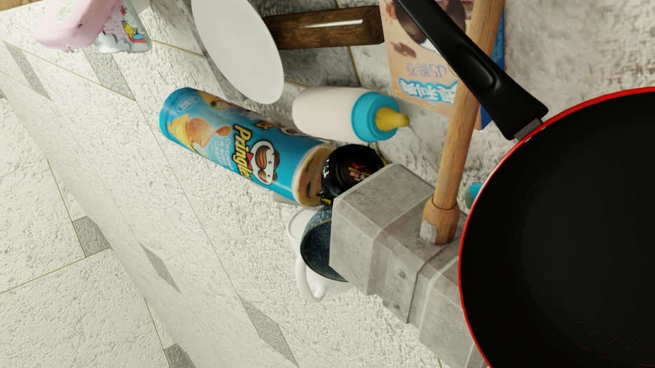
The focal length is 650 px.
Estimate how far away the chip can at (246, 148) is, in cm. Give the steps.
Opposite edges: (160, 110), (321, 177)
Physical size across the view ≈ 20.0 cm
Size in the image = √((321 - 160)² + (177 - 110)²) = 174 px
Depth = focal length × physical size / size in the image = 650 × 20.0 / 174 = 74.7 cm
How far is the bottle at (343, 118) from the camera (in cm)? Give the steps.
Opposite edges: (292, 113), (408, 117)
Physical size across the view ≈ 10.7 cm
Size in the image = √((408 - 292)² + (117 - 113)²) = 116 px
Depth = focal length × physical size / size in the image = 650 × 10.7 / 116 = 60.0 cm
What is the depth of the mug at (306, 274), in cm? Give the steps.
Opposite edges: (302, 208), (334, 295)
Physical size across the view ≈ 11.2 cm
Size in the image = √((334 - 302)² + (295 - 208)²) = 93 px
Depth = focal length × physical size / size in the image = 650 × 11.2 / 93 = 78.3 cm
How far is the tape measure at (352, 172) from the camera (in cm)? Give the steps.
Opposite edges: (320, 203), (382, 159)
Physical size across the view ≈ 7.6 cm
Size in the image = √((382 - 320)² + (203 - 159)²) = 76 px
Depth = focal length × physical size / size in the image = 650 × 7.6 / 76 = 65.0 cm
